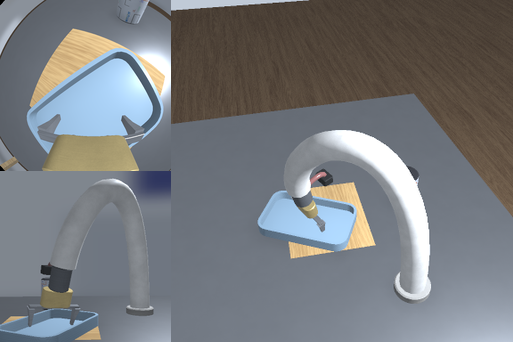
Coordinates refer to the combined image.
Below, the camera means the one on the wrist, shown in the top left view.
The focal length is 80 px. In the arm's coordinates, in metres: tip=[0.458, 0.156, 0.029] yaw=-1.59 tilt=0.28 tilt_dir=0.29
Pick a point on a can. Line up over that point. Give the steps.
Can: pixel (129, 12)
Where the gripper would land: (91, 117)
Offset right in the picture ≈ 0.091 m
Offset up in the picture ≈ 0.236 m
Picture right, in the arm's axes = (cos(yaw), sin(yaw)) = (cos(-1.59), sin(-1.59)) = (-0.019, -1.000)
Picture up, in the arm's axes = (-sin(yaw), cos(yaw)) = (1.000, -0.019)
Move = offset right * picture right + offset up * picture up = 0.091 * (-0.019, -1.000) + 0.236 * (1.000, -0.019) = (0.234, -0.095) m
New position = tip + move = (0.458, 0.156) + (0.234, -0.095) = (0.692, 0.061) m
Length of the move = sqrt(0.234^2 + (-0.095)^2) = 0.253 m
Lined up before the move (within 0.02 m)? 0.253 >= 0.02, so no
